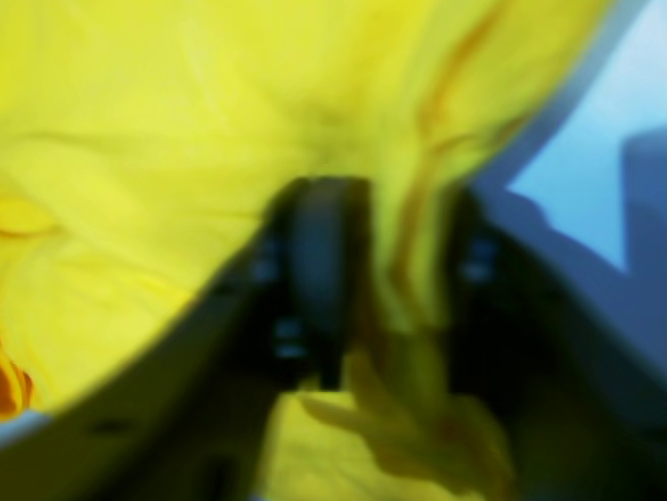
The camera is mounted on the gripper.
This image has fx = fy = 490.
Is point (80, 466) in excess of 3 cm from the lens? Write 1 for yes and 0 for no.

1

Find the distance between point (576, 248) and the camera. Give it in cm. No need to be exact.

10 cm from the camera.

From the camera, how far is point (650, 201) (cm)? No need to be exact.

It's roughly 9 cm from the lens.

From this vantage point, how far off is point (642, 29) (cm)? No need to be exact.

8 cm from the camera.

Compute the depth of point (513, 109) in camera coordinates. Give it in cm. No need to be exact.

I'd estimate 9 cm.

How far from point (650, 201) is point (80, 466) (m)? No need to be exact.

approx 0.10 m

